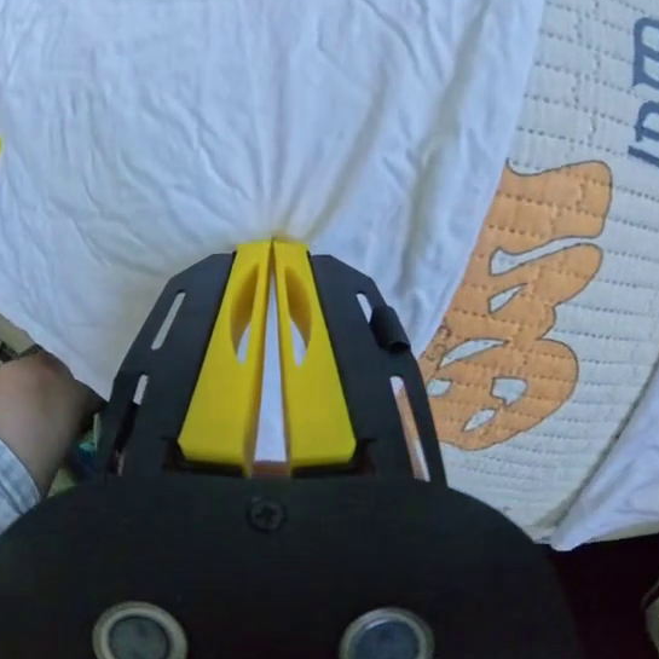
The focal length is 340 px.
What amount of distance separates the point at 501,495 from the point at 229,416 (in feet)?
0.619

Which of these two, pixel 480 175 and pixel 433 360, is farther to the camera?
pixel 433 360

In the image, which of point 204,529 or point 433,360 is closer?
point 204,529

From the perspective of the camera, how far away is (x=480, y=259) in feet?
0.389

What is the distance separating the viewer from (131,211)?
0.453ft

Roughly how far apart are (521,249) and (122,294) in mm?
194

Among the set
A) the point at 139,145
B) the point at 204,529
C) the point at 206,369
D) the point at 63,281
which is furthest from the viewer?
the point at 63,281

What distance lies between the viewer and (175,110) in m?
0.109

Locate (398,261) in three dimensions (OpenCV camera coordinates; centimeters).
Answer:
(2.6, -2.4, 12.5)

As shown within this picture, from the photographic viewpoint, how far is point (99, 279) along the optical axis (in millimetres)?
167

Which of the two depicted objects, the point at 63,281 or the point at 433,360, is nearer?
the point at 433,360

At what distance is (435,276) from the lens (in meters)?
0.125

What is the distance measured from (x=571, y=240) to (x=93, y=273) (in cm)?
23.6

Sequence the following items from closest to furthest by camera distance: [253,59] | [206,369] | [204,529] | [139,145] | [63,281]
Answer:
[204,529] → [206,369] → [253,59] → [139,145] → [63,281]

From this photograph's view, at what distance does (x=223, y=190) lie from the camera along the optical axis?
4.89 inches

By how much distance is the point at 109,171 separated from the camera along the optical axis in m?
0.129

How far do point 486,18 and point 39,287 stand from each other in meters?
0.304

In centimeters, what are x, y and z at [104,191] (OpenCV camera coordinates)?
(-11.3, -6.6, 13.6)

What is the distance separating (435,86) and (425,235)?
2.03 inches

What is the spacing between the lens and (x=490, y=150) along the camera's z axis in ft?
0.323

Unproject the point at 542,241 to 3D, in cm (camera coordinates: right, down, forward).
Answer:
(7.9, -2.7, 11.0)

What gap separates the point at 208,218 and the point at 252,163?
0.032m

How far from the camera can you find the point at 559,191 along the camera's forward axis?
0.328 ft
